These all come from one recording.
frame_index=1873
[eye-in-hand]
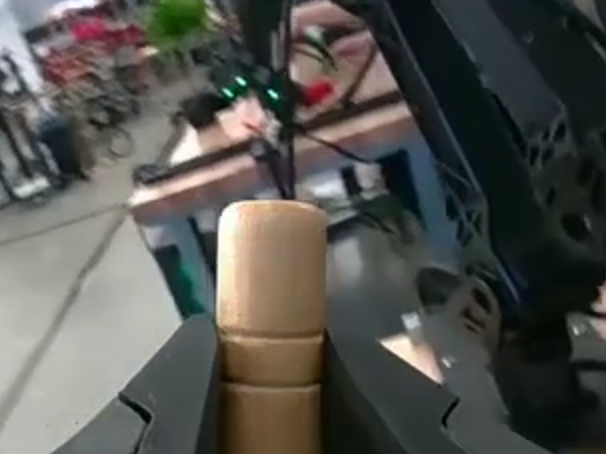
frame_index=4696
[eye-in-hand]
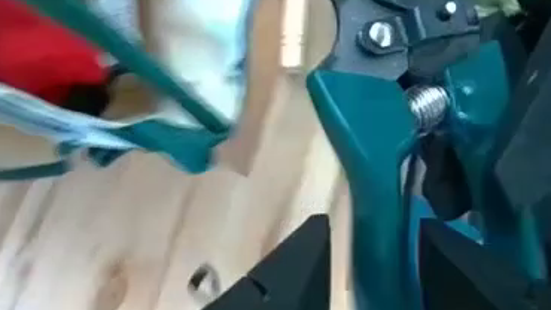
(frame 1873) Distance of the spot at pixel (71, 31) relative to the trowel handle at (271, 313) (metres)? Approximately 5.52 m.
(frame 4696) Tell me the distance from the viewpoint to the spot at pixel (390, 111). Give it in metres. 0.11 m.
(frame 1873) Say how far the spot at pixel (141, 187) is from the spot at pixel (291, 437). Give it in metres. Roughly 1.50 m.
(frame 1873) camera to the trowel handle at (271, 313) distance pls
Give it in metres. Its depth is about 0.09 m.
